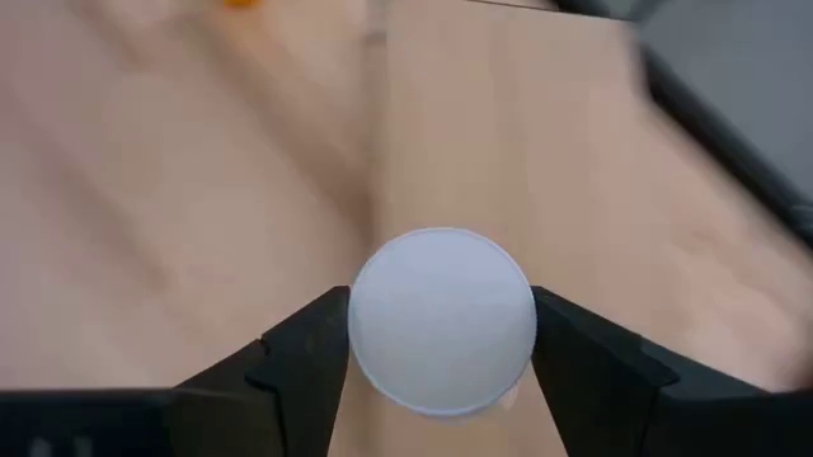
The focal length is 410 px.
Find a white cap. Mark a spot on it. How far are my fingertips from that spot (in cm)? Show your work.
Where the fingertips would meet: pixel (442, 301), depth ≈ 10.9 cm
White cap: pixel (441, 316), depth ≈ 9.6 cm
Forward = object depth − fingertip depth = 9.6 − 10.9 = -1.3 cm
Right of the fingertips ≈ -0.1 cm
Down from the fingertips ≈ 0.1 cm
Straight-line distance = √(forward² + right² + down²) = √((-1.3)² + (-0.1)² + 0.1²) = 1.3 cm
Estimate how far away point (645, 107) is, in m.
0.36
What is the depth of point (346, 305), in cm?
9.4
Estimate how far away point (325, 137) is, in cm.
30.7
